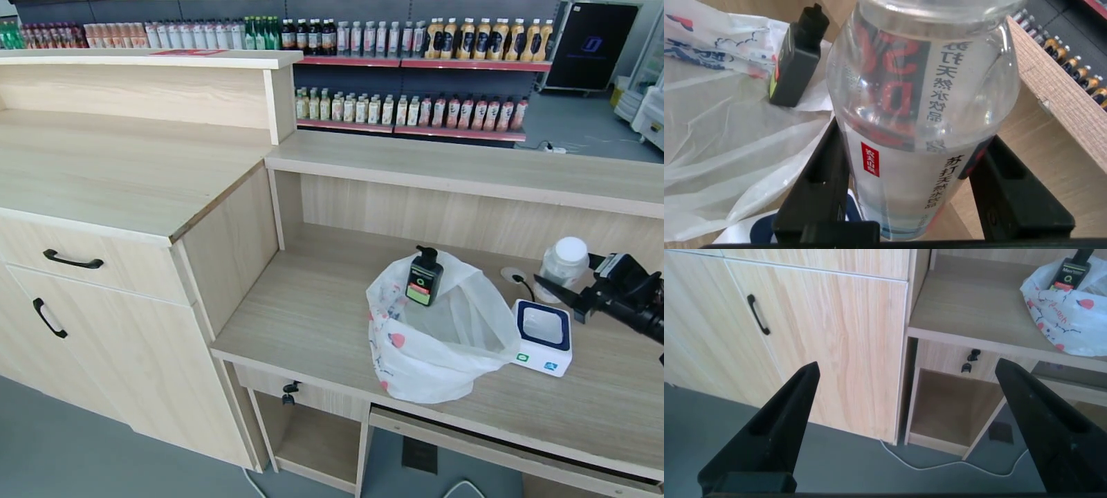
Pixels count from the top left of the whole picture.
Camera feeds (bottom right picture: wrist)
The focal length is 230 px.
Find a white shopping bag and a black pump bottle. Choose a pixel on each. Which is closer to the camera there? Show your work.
White shopping bag: at (1070, 311), depth ≈ 45.9 cm
Black pump bottle: at (1072, 274), depth ≈ 56.4 cm
Comparison: 45.9 < 56.4
Closer: white shopping bag
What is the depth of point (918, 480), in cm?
99.9
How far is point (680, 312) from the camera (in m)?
0.762
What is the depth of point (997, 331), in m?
0.533
